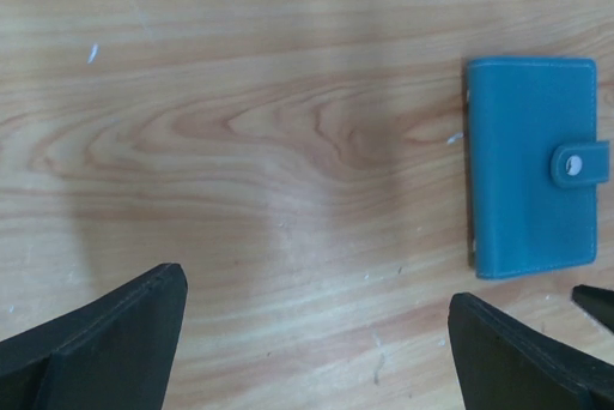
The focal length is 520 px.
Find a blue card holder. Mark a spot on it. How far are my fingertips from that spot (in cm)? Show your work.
Where the fingertips would meet: at (308, 297), depth ≈ 14.9 cm
Blue card holder: at (539, 155), depth ≈ 24.8 cm
Forward = object depth − fingertip depth = 24.8 − 14.9 = 9.9 cm
Right of the fingertips ≈ 11.1 cm
Down from the fingertips ≈ -5.6 cm
Straight-line distance = √(forward² + right² + down²) = √(9.9² + 11.1² + (-5.6)²) = 15.9 cm
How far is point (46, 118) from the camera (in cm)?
19.5
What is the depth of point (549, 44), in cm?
26.5
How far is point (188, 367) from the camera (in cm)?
22.4
